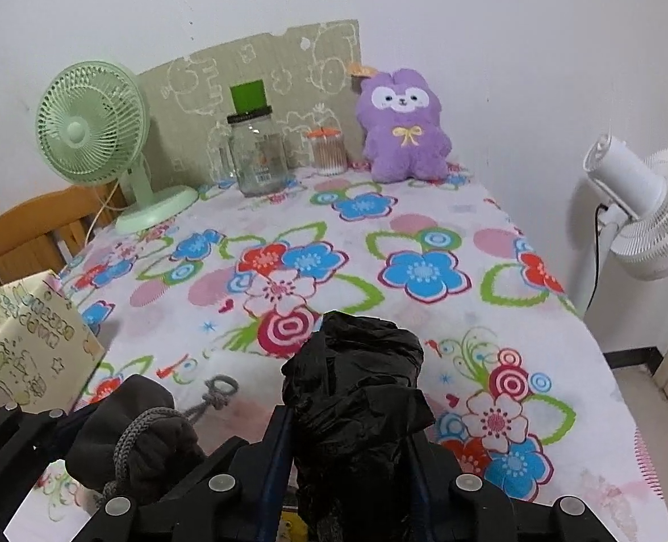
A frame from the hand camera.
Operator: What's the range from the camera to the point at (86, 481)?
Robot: Approx. 3.5 inches.
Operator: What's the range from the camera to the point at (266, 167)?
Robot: Approx. 20.7 inches.
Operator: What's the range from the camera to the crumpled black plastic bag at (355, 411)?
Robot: Approx. 3.6 inches.
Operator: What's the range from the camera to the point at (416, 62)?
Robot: Approx. 21.3 inches.
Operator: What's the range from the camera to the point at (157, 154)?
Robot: Approx. 25.7 inches.
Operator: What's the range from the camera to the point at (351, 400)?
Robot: Approx. 3.7 inches.
